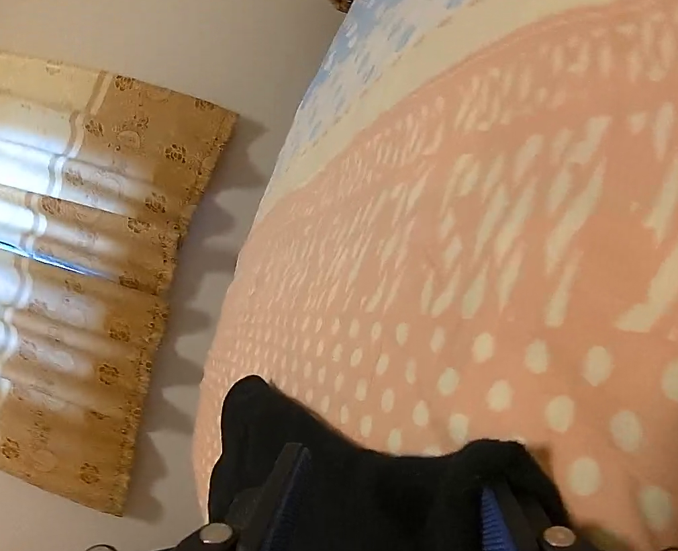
What depth does the camera see the dotted bedcover at column 650, row 286 at? Round it. Write numbers in words.
eight centimetres

